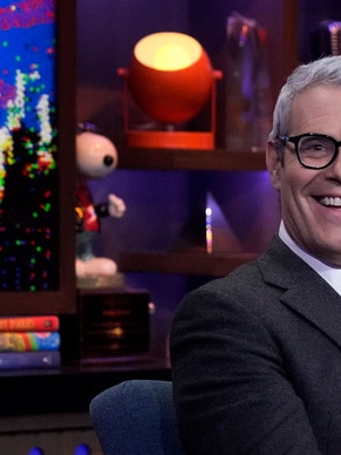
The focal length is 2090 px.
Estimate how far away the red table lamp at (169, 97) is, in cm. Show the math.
Endpoints: (169, 31), (169, 149)
Physical size ≈ 32.6 cm
Size in pixels = 149 − 31 = 118 px
Distance from the camera = focal length × physical size ÷ size in pixels = 2090 × 32.6 ÷ 118 = 577.4 cm
